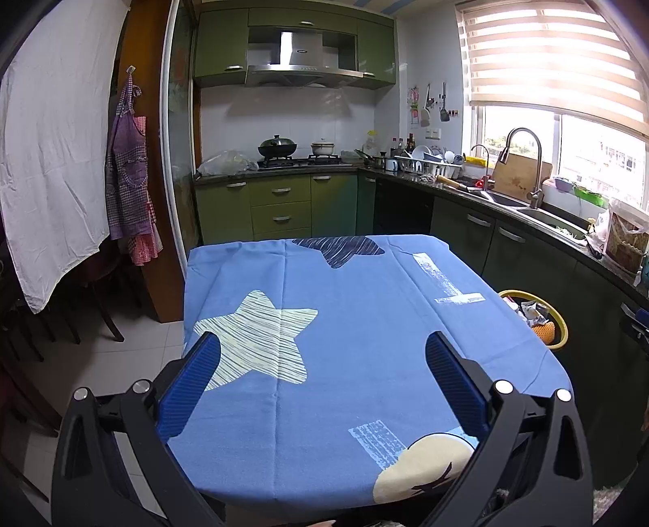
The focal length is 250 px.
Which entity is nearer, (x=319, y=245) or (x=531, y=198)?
(x=319, y=245)

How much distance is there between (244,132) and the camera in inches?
76.61

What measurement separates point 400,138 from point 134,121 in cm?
205.1

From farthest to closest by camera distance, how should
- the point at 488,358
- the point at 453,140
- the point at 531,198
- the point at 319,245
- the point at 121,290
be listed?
the point at 121,290, the point at 453,140, the point at 531,198, the point at 319,245, the point at 488,358

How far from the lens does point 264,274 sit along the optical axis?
1.711ft

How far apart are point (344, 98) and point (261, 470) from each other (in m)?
2.68

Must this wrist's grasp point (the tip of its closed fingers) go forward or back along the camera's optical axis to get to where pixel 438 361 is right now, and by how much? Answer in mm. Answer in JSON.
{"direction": "back", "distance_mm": 37}

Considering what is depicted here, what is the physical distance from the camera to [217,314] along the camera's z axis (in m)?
0.40

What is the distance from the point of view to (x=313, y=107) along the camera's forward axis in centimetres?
203.3

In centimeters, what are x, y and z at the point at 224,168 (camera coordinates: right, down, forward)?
(-71.6, -71.3, 163.2)

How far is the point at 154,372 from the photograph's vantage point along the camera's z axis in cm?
104.5

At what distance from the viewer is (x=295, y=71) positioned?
1.48m

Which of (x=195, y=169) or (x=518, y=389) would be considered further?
(x=195, y=169)

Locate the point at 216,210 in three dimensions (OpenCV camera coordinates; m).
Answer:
(-0.773, -0.402, 1.687)

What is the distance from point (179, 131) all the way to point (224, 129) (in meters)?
0.74

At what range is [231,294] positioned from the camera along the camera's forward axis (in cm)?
45.4

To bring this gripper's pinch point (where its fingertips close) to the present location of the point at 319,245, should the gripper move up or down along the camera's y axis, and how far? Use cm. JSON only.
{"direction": "up", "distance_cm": 8.4}

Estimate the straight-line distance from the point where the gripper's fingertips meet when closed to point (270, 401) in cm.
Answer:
18.9

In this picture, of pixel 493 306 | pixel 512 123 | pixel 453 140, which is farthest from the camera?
pixel 453 140

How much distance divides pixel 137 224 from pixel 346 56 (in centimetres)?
220.4

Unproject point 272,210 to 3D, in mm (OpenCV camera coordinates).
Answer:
(-371, -415, 1835)

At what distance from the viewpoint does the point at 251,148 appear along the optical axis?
2.03 m

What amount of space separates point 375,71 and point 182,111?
5.330 ft

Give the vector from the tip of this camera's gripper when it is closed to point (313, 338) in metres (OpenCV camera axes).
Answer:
(-0.012, 0.073, 0.228)

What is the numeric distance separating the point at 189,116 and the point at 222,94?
19.07 inches

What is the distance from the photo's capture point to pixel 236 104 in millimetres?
1807

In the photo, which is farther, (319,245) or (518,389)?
(319,245)
